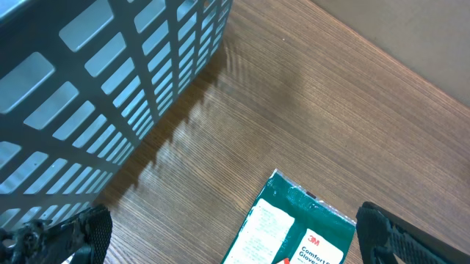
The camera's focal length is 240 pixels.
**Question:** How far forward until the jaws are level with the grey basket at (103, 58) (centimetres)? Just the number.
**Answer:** 6.1

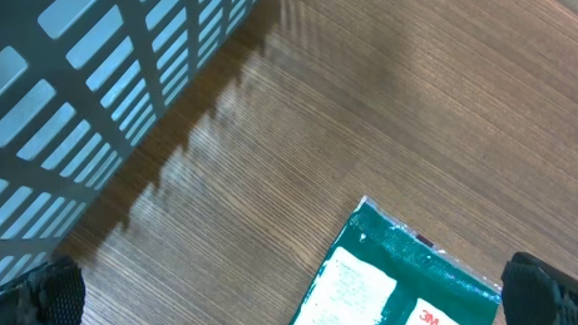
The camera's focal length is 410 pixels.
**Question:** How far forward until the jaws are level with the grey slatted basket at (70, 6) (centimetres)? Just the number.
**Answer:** 6.1

